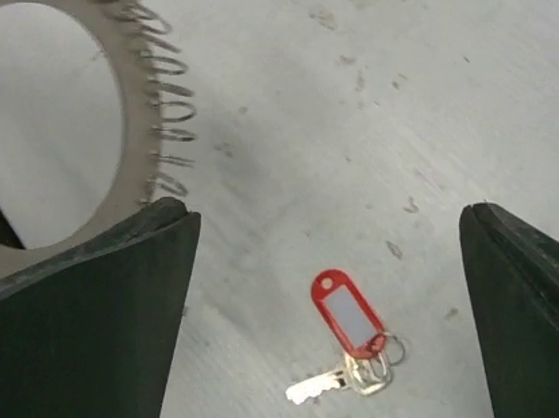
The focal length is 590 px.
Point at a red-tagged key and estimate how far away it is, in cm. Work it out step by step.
Position in the image: (347, 313)
Edges: (321, 272), (376, 356)
Apparent span = √((376 - 321)² + (356 - 272)²) = 100 px
True span ≈ 4.9 cm
Depth = focal length · true span / apparent span = 590 · 4.9 / 100 = 28.9 cm
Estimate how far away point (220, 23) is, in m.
0.373
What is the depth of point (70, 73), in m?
0.388
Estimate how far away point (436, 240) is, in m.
0.299
